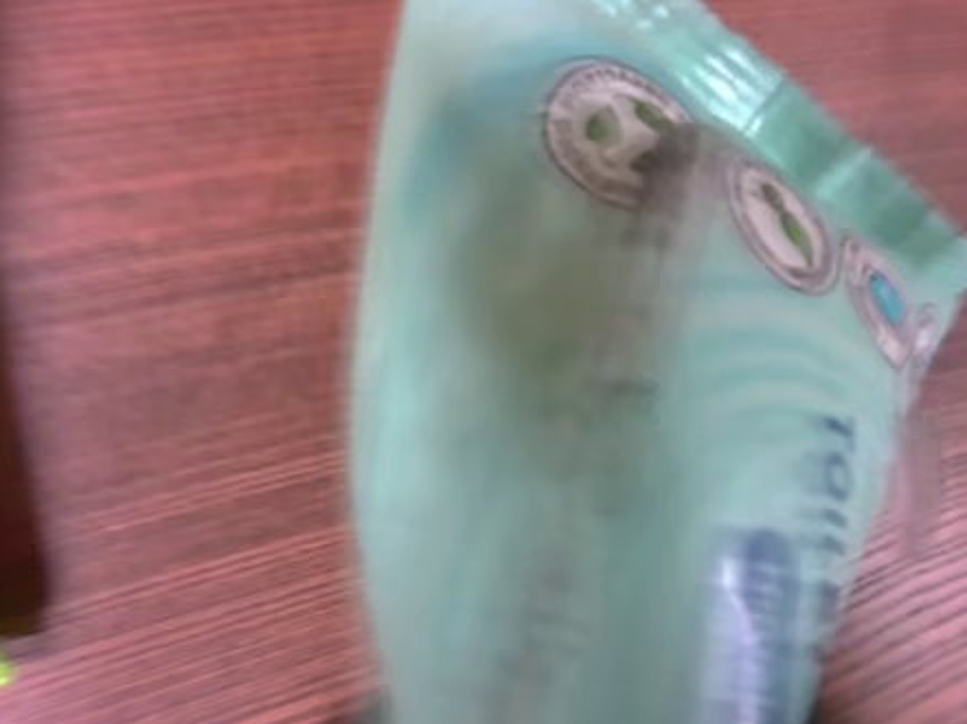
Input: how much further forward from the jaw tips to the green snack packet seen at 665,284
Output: 11.4 centimeters.
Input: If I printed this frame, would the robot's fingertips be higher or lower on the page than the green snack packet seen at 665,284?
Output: Lower.
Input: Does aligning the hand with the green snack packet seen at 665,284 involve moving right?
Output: Yes.
